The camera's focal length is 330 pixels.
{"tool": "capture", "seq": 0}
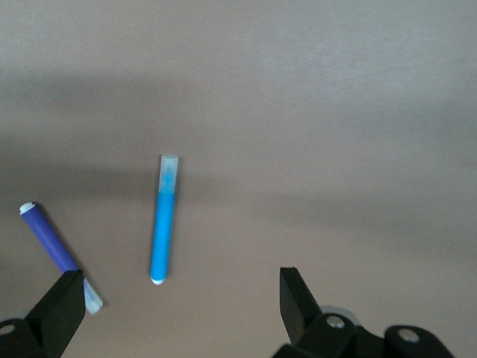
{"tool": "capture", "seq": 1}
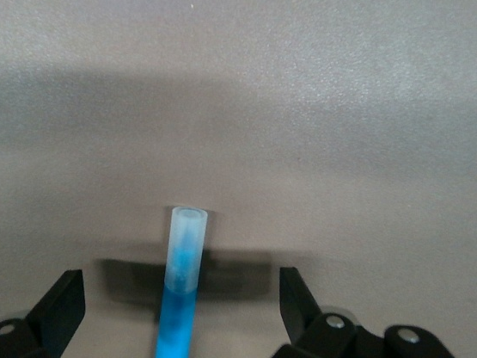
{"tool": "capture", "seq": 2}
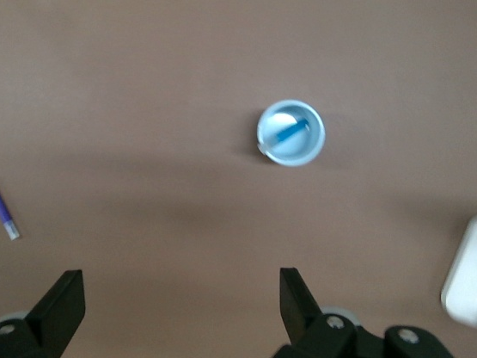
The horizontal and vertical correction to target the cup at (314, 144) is 17.4 cm right and 3.5 cm up.
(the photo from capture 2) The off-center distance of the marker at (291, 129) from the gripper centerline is 15.7 cm right.
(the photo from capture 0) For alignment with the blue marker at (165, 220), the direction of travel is left.
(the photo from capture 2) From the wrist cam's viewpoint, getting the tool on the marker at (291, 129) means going up.
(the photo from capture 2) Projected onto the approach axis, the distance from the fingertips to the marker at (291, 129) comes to 38.2 cm.
